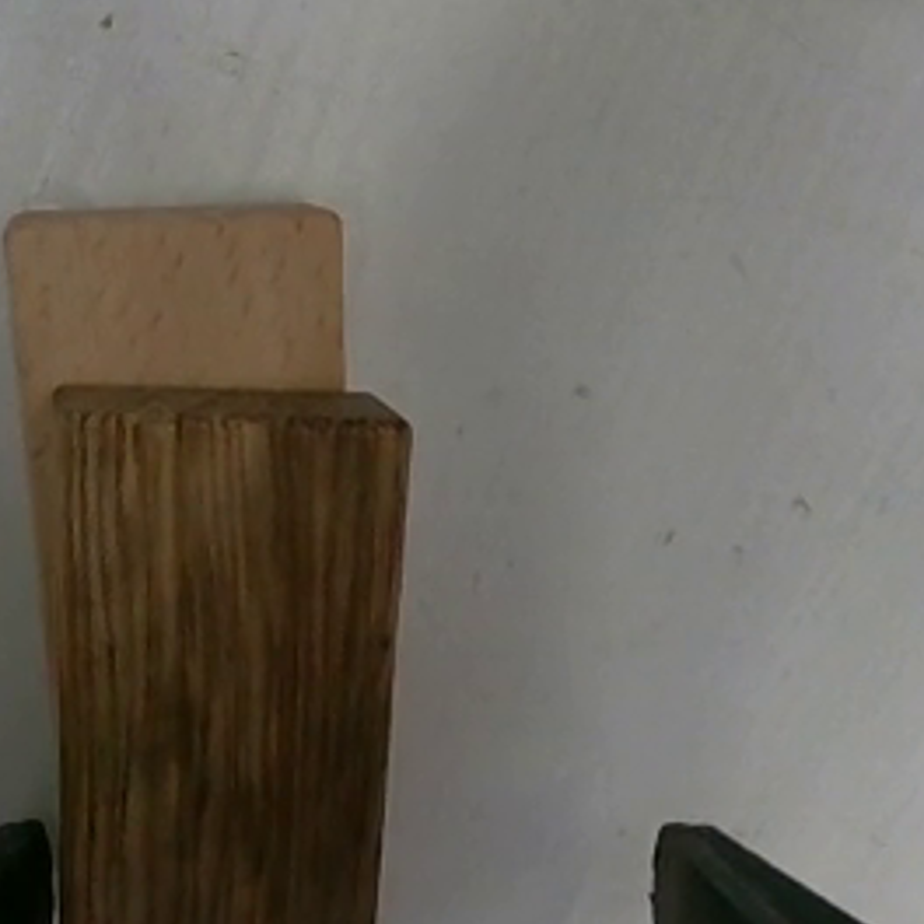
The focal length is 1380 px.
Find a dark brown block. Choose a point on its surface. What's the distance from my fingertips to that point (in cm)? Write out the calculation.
Where the fingertips would meet: at (365, 818), depth ≈ 14.9 cm
Dark brown block: at (229, 533), depth ≈ 11.8 cm
Forward = object depth - fingertip depth = 11.8 - 14.9 = -3.1 cm
Right of the fingertips ≈ -1.1 cm
Down from the fingertips ≈ -2.8 cm
Straight-line distance = √(forward² + right² + down²) = √((-3.1)² + (-1.1)² + (-2.8)²) = 4.3 cm
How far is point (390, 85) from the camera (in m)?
0.134
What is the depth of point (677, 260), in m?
0.147
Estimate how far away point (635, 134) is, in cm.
14.2
